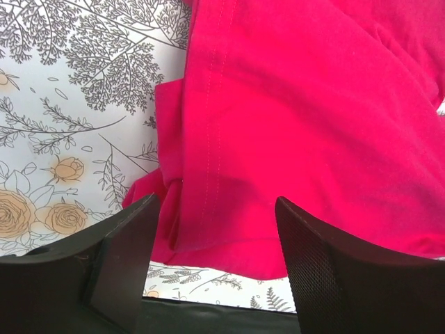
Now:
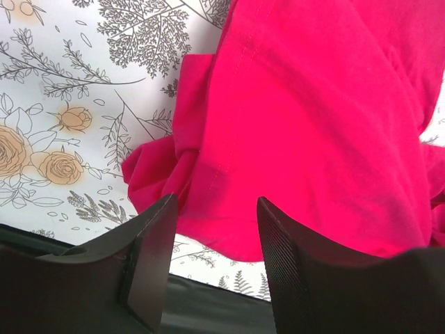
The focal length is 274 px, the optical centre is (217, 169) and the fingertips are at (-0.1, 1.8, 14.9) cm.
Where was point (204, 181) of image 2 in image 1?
[194, 207]
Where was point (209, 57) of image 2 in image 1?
[178, 82]
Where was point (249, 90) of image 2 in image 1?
[227, 105]
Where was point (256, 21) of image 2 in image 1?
[218, 35]
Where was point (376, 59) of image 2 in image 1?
[361, 42]
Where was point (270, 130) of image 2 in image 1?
[260, 141]
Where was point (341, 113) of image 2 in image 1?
[334, 107]
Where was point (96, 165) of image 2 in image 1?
[98, 209]
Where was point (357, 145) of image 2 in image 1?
[360, 137]
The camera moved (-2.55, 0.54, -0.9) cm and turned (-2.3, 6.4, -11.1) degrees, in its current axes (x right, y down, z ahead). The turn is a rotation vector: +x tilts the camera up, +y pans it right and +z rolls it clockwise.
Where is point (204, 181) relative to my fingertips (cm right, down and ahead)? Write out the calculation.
Same point in image 1: (194, 207)
Lens distortion: small
Without the rotation = (194, 207) rotated by (2.3, -6.4, 11.1) degrees = (157, 188)
Shift in x = 157 − 204 = -47 px
Pixels from centre = 157 − 217 = -60 px
Depth = (focal length × move right − pixels from centre × move ahead) ÷ shift = (274 × (-2.55) − (-60) × (-0.9)) ÷ (-47) = (-698.7 − 54) ÷ (-47) = -752.7 ÷ (-47) = 16.0 cm
Right of the camera = (x − centre x) × depth ÷ focal length = (204 − 217) × 16.0 ÷ 274 = -0.8 cm
Down from the camera = (y − centre y) × depth ÷ focal length = (181 − 169) × 16.0 ÷ 274 = 0.7 cm
From the fingertips = (right, down, depth) − fingertips = (-0.8, 0.7, 16.0) − (-0.1, 1.8, 14.9) = (-0.7, -1.1, 1.1) cm
Between the fingers? no
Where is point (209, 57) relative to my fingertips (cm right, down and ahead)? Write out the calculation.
Same point in image 1: (178, 82)
Lens distortion: small
Without the rotation = (178, 82) rotated by (2.3, -6.4, 11.1) degrees = (165, 59)
Shift in x = 165 − 209 = -44 px
Pixels from centre = 165 − 217 = -52 px
Depth = (focal length × move right − pixels from centre × move ahead) ÷ shift = (274 × (-2.55) − (-52) × (-0.9)) ÷ (-44) = (-698.7 − 46.8) ÷ (-44) = -745.5 ÷ (-44) = 16.9 cm
Right of the camera = (x − centre x) × depth ÷ focal length = (209 − 217) × 16.9 ÷ 274 = -0.5 cm
Down from the camera = (y − centre y) × depth ÷ focal length = (57 − 169) × 16.9 ÷ 274 = -6.9 cm
From the fingertips = (right, down, depth) − fingertips = (-0.5, -6.9, 16.9) − (-0.1, 1.8, 14.9) = (-0.4, -8.7, 2.0) cm
Between the fingers? no
